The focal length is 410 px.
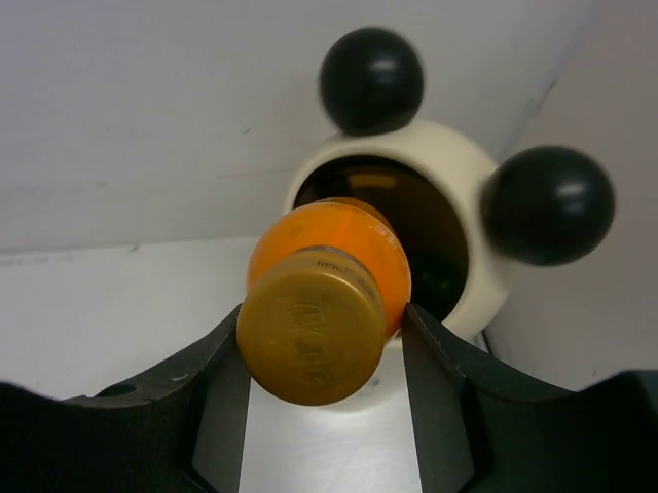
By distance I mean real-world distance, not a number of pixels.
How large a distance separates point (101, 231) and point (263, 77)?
0.319 m

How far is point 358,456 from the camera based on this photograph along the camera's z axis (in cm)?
47.7

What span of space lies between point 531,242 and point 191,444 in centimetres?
21.5

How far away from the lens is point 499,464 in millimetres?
61

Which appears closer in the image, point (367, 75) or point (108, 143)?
point (367, 75)

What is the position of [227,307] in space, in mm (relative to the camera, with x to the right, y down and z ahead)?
(-143, 79, 545)

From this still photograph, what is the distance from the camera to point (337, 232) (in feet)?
0.475

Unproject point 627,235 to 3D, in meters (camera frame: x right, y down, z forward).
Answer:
(0.274, -0.013, 0.374)

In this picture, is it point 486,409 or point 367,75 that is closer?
point 486,409

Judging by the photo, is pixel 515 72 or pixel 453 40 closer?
pixel 453 40

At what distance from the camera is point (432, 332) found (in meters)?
0.108

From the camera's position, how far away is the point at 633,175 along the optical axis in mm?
362

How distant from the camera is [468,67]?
0.406m

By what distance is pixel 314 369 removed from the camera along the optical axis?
0.370ft

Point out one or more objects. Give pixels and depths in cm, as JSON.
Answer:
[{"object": "bin", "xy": [475, 298], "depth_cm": 26.6}, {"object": "orange bottle", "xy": [329, 298], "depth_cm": 10.8}]

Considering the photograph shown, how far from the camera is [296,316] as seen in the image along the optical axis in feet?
0.361

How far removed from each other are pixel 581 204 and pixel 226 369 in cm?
20.7

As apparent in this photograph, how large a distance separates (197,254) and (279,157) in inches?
7.96
